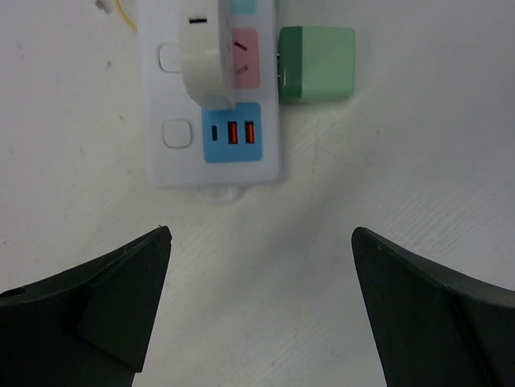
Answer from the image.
Which is farther from the tips of the gripper's fingers, the white power strip or the green plug located at (x=315, y=64)?
the green plug
In comparison to the white plug located at (x=208, y=60), how is the white power strip placed relative to the camera: farther or closer?
farther
Should a helper move the white plug located at (x=208, y=60) left or right, as seen here, to put it in line with the gripper?
right
The white power strip doesn't move. Which direction in the frame, up or down, does the white plug located at (x=208, y=60) have to travel to reach it?
down
